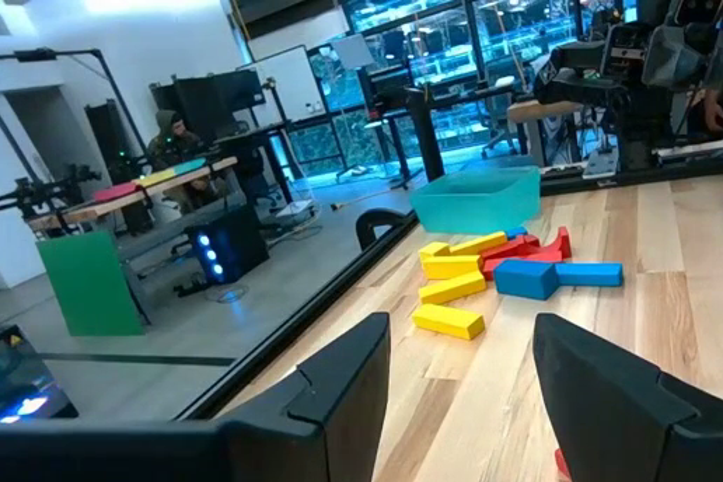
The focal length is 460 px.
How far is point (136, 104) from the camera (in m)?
4.294
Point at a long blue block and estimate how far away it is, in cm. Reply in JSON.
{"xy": [577, 273], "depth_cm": 46.7}
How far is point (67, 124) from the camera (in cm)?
402.8
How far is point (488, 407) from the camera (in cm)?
34.6
